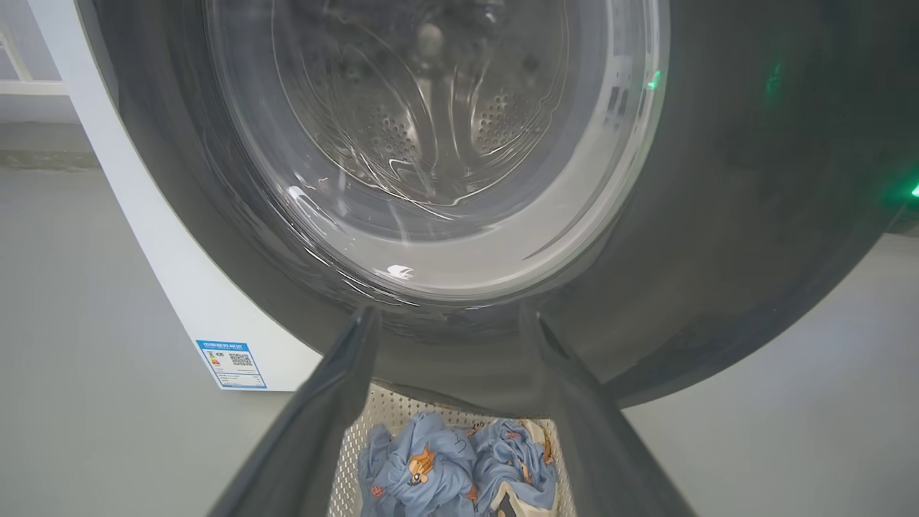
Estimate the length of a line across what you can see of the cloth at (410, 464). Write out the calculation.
Physical span ≈ 14.2 cm
Edge pixels: (358, 464), (473, 464)
Apparent span = 473 - 358 = 115 px
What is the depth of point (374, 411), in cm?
47.5
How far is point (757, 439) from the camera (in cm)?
55.1
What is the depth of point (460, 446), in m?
0.415
